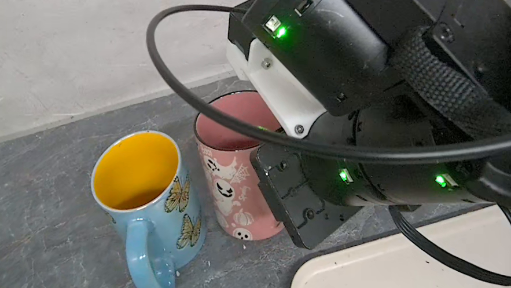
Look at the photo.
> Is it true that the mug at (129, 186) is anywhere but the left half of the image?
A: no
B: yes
A
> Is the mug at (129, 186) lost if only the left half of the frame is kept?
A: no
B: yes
A
